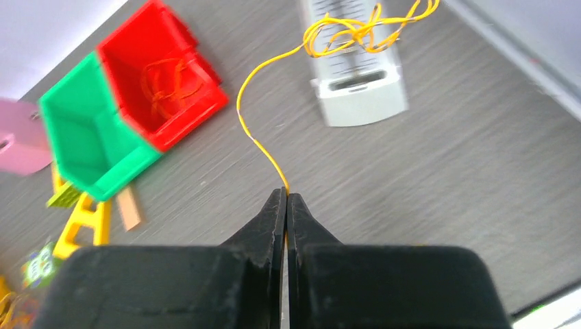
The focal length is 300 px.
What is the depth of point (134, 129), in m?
0.374
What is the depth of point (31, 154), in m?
0.489
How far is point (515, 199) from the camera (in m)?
0.280
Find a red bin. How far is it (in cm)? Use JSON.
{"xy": [164, 80], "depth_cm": 46.2}
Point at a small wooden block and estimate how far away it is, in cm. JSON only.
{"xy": [131, 215], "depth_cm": 41.4}
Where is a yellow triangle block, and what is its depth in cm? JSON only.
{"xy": [93, 219], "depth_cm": 43.3}
